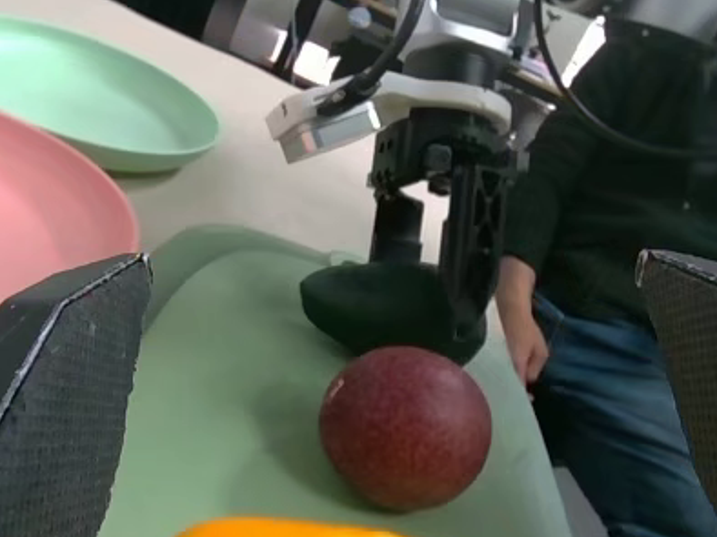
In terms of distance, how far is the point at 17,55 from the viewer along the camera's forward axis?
0.501 meters

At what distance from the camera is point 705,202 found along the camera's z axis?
3.172 feet

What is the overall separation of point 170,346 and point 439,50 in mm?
182

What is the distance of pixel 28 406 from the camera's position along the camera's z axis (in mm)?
64

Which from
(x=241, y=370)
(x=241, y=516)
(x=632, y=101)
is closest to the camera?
(x=241, y=516)

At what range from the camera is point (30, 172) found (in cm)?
35.1

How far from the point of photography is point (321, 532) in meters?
0.177

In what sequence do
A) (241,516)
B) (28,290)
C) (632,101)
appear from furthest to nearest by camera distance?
(632,101) → (241,516) → (28,290)

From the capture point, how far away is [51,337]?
0.068 meters

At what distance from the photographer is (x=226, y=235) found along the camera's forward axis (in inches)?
15.63

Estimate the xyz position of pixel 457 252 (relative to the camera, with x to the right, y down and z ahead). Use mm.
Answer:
(43, -7, 312)

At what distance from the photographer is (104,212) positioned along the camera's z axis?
33.7 centimetres

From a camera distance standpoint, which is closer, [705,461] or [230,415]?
[705,461]

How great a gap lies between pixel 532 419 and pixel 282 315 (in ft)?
0.450

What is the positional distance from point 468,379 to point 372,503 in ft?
0.190

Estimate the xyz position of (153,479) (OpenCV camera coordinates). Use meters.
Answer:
(-0.066, 0.068, 0.234)

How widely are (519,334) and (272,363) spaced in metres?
0.696

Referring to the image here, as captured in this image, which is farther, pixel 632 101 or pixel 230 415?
pixel 632 101

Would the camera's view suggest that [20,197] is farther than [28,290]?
Yes

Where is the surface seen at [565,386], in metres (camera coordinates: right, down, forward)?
(0.269, 0.154, 0.955)

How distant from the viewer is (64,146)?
1.174ft

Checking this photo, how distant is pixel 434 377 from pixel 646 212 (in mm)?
804

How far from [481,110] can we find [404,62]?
0.167 ft
